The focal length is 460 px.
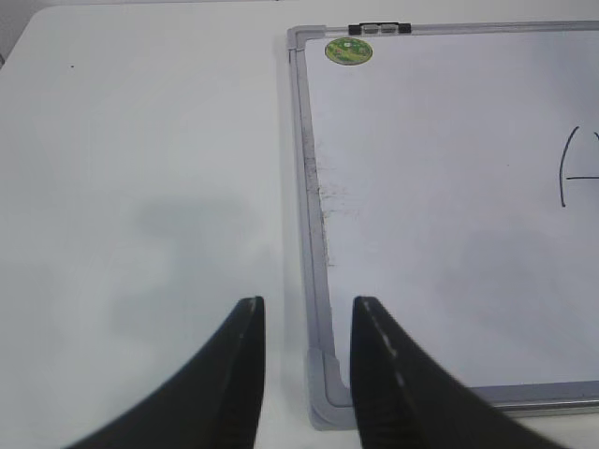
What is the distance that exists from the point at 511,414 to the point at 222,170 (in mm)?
292

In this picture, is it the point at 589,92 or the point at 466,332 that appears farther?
the point at 589,92

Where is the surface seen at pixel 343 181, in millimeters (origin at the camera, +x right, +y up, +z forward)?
(40, 25, 411)

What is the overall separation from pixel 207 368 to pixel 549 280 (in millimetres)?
335

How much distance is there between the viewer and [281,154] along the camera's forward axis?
435 mm

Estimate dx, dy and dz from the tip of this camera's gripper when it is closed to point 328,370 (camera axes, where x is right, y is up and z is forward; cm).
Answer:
(1.6, -6.9, 17.9)

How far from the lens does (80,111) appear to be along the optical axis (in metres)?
0.473

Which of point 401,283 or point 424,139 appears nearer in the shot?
point 401,283

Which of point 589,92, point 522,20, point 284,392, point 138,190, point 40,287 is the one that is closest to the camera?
point 284,392

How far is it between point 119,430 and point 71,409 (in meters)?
0.270

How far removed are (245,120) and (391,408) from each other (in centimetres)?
41.5

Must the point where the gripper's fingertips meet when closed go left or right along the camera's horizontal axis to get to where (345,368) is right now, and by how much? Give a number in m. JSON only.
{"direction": "right", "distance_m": 0.027}

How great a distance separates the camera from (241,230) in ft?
1.241

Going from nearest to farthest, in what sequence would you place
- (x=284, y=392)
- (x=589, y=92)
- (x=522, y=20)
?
(x=284, y=392) < (x=589, y=92) < (x=522, y=20)

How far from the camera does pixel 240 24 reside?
58.3cm

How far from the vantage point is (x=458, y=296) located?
1.109ft

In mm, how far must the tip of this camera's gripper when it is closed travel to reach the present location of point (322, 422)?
187

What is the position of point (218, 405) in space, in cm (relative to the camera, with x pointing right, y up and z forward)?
(-1.2, -3.0, 7.1)

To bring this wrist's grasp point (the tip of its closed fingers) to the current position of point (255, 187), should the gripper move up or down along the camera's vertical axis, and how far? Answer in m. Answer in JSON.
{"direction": "up", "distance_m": 0.054}

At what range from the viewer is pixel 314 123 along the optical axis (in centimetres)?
46.1

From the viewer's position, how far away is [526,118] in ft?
1.528

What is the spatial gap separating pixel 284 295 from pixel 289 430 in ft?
0.303

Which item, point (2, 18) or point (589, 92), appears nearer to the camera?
point (589, 92)

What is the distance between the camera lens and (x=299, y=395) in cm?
29.4

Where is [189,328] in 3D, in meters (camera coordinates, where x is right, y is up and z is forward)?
(-0.077, -0.084, 0.323)

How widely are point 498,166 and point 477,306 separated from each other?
0.152 meters

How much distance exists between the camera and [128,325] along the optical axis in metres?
0.325
